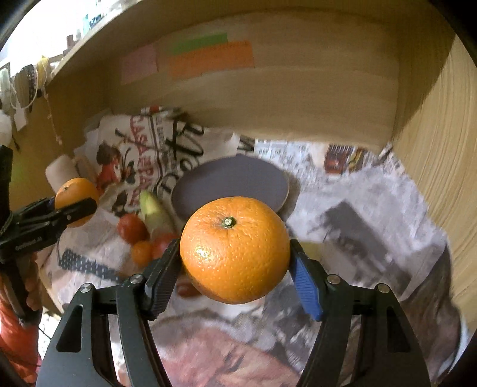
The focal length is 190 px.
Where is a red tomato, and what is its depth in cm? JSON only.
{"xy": [161, 242], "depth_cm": 19.6}
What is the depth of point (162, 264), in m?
0.082
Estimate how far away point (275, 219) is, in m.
0.094
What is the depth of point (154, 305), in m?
0.061
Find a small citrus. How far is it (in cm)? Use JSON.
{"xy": [234, 242], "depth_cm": 8.4}
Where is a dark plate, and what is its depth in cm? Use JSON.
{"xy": [239, 175], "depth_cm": 33.3}
